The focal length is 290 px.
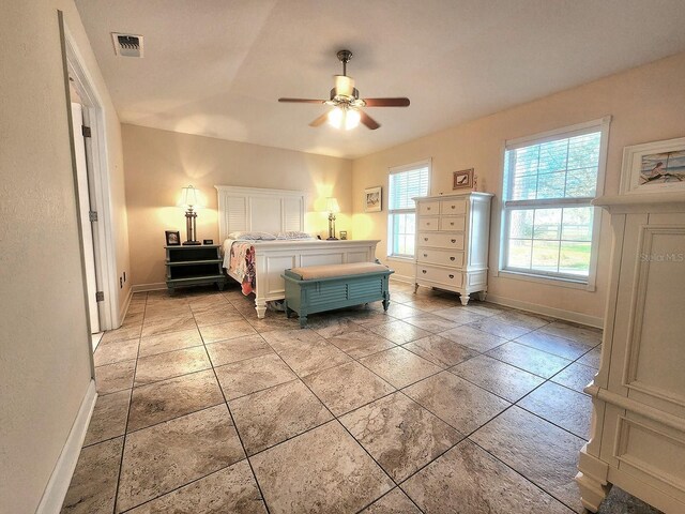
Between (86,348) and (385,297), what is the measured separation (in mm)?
2656

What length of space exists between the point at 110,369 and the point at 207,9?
2.61 meters

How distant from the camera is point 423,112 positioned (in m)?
3.70

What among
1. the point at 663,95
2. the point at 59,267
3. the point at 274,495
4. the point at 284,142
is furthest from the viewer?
the point at 284,142

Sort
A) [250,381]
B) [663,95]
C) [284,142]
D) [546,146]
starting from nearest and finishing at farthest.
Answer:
[250,381]
[663,95]
[546,146]
[284,142]

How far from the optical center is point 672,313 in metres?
0.85

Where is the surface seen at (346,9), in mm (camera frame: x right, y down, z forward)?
(26, -1724, 1998)

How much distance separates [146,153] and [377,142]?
3.62 m

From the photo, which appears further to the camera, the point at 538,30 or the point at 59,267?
the point at 538,30

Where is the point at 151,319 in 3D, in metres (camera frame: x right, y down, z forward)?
(-2.05, 0.67, 3.08)

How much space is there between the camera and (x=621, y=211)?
928 millimetres

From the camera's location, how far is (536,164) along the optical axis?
3.33 meters

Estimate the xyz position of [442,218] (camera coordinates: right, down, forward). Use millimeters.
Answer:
(1347, -511, 3863)

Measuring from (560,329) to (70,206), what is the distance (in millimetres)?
3968

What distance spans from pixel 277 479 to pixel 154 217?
4.41 meters

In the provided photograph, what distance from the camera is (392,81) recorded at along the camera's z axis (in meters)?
2.97

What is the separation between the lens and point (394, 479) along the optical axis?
1161mm

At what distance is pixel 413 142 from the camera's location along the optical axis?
4773 mm

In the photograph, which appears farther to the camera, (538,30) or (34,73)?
(538,30)

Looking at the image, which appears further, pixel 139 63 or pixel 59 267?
pixel 139 63

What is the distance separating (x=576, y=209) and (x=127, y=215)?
572 cm

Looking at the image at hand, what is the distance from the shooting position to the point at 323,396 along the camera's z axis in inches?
67.5

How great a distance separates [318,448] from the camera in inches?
52.1
